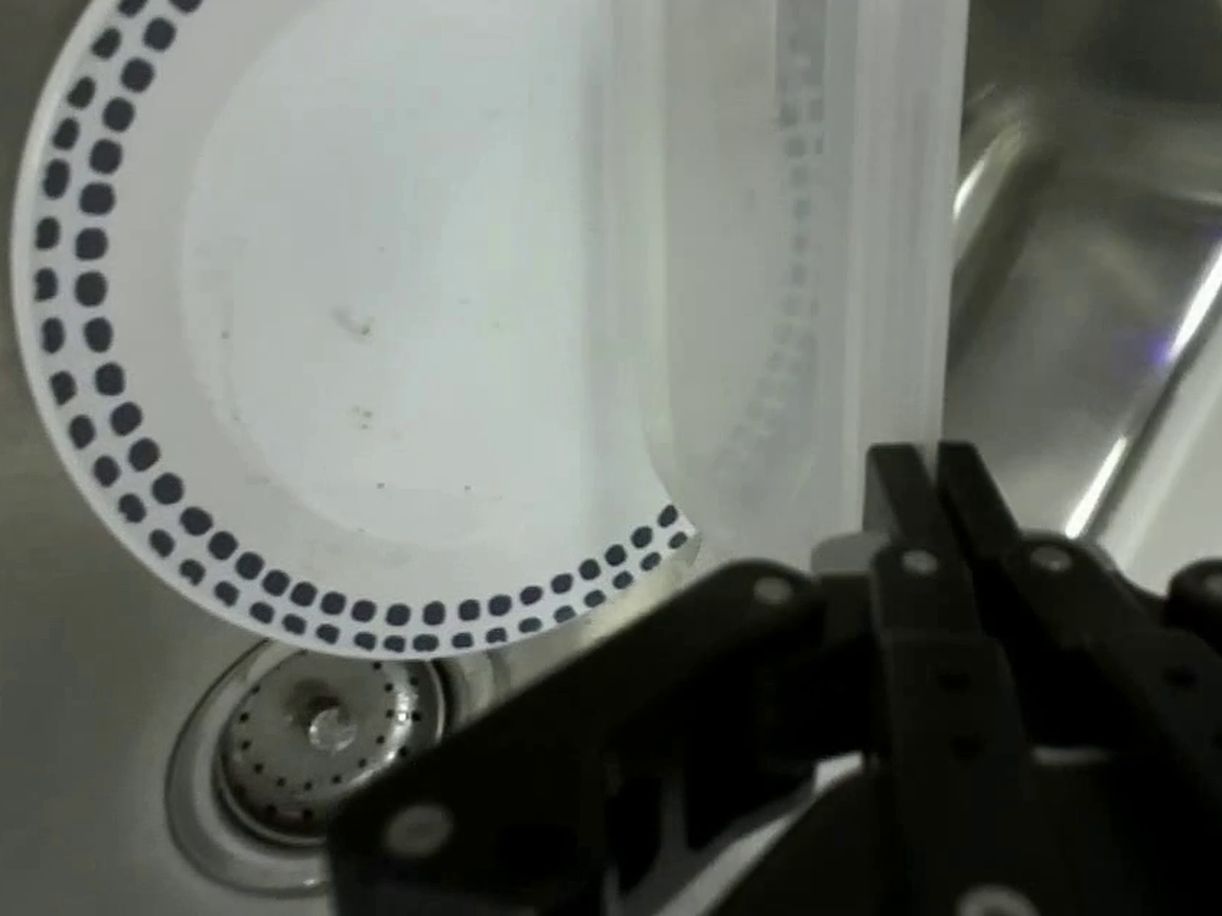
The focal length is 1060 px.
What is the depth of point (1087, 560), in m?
0.129
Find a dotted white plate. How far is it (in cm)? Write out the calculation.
Pixel: (318, 286)
Endpoints: (13, 296), (609, 241)
Span in the image = sqrt((609 - 13)**2 + (296 - 241)**2) = 599 px
Actual span ~ 16.9 cm
Depth = focal length * actual span / span in the image = 1060 * 16.9 / 599 = 29.9 cm
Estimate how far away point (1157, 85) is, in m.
0.392
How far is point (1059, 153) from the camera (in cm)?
43.9
